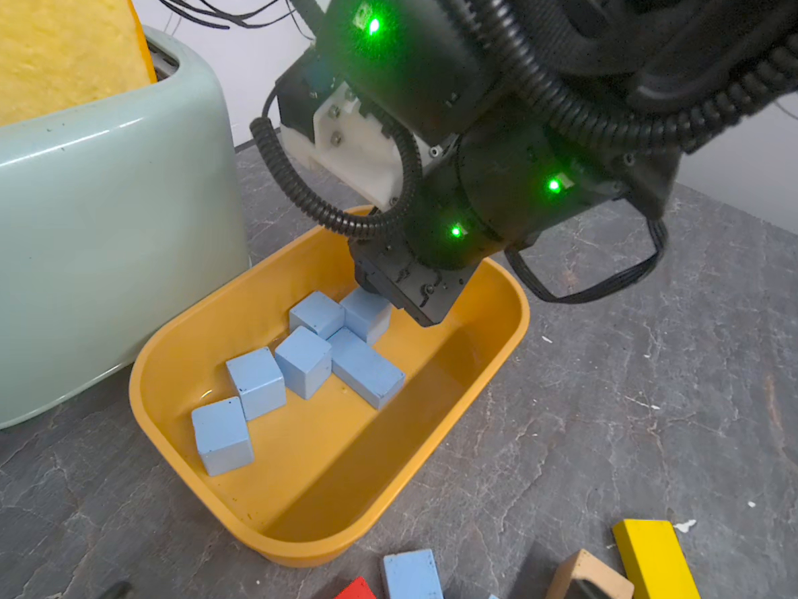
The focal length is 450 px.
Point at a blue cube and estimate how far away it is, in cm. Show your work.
Position in the image: (222, 436)
Opposite edges: (213, 403), (231, 470)
Size in pixels = √((231 - 213)² + (470 - 403)²) = 69 px
Actual size ≈ 4.0 cm
Depth = focal length × actual size / size in pixels = 450 × 4.0 / 69 = 26.1 cm
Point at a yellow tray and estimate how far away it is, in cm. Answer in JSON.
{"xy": [338, 455], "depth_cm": 29.7}
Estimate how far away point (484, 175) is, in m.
0.19
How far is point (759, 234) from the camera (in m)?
0.49
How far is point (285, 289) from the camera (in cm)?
33.8
